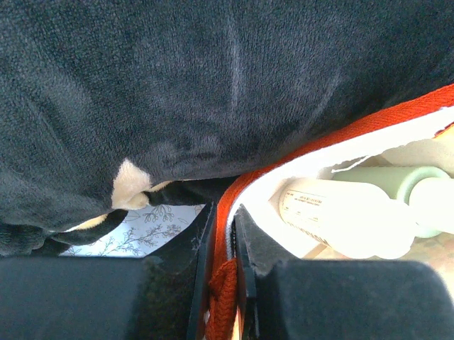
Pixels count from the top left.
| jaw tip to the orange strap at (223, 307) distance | 6.0 centimetres. |
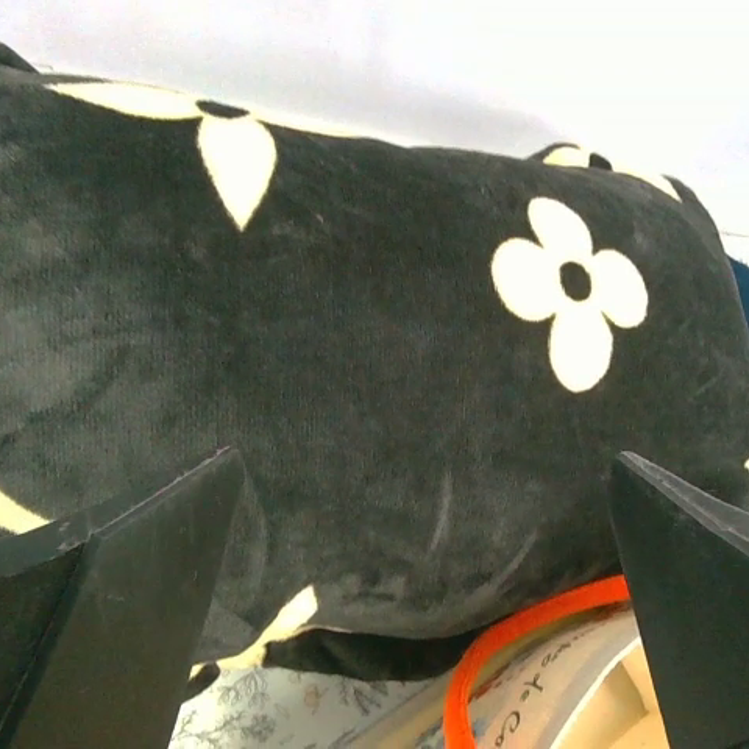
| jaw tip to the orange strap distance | 28.8 centimetres. |
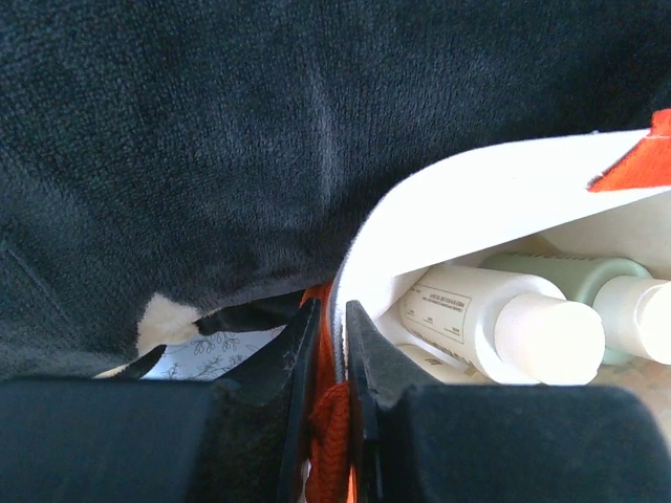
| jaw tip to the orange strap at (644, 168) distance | 11.7 centimetres. |
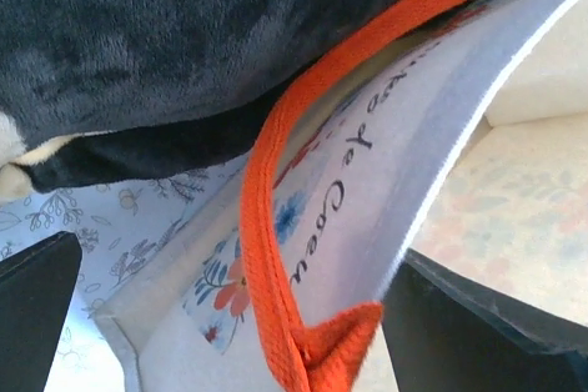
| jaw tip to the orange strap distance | 5.2 centimetres. |
